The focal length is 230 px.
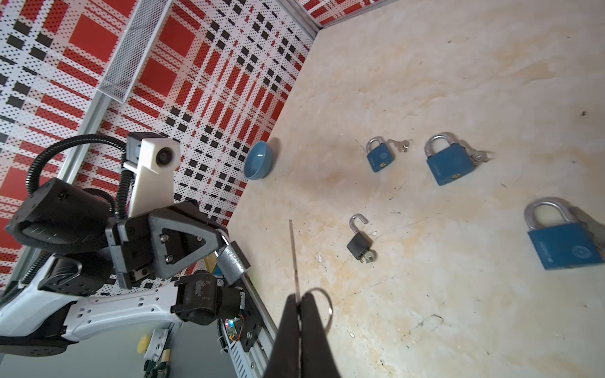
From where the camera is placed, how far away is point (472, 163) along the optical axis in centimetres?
29.5

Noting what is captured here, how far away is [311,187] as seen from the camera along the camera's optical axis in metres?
0.520

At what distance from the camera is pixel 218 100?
703 millimetres

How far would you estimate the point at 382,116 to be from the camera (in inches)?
17.19

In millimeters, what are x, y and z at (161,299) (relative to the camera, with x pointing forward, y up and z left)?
(451, -201, 277)

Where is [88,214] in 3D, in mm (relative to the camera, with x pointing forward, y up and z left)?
(252, -27, 240)

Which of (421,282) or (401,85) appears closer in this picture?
(421,282)

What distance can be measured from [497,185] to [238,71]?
2.307ft

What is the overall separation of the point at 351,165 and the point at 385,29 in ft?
1.017

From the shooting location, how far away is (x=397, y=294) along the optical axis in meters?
0.321

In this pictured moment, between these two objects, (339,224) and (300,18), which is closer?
(339,224)

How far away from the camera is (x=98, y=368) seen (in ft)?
2.419

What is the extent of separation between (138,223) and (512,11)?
1.786 feet

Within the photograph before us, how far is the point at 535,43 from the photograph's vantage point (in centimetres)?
29.4

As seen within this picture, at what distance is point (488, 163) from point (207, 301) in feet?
1.670

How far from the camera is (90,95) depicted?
537 mm

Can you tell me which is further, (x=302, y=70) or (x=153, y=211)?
(x=302, y=70)
